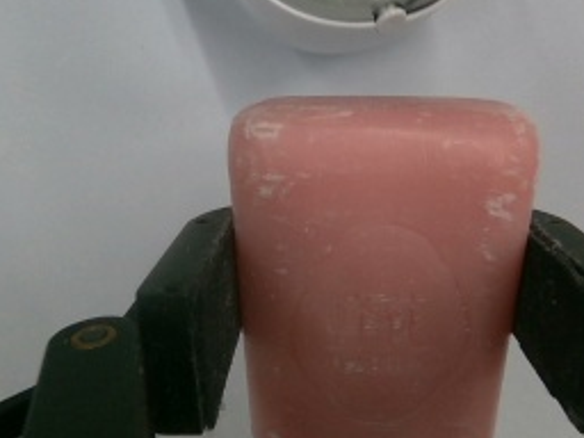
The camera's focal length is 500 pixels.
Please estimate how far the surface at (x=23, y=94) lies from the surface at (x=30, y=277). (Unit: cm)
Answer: They're about 6.8 centimeters apart.
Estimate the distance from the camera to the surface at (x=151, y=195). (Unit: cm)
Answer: Approximately 18.6 centimeters.
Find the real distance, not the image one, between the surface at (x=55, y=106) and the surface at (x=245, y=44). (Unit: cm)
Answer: Straight line: 7.4 centimeters.
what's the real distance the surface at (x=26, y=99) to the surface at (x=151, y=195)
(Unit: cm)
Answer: They're about 5.9 centimeters apart.
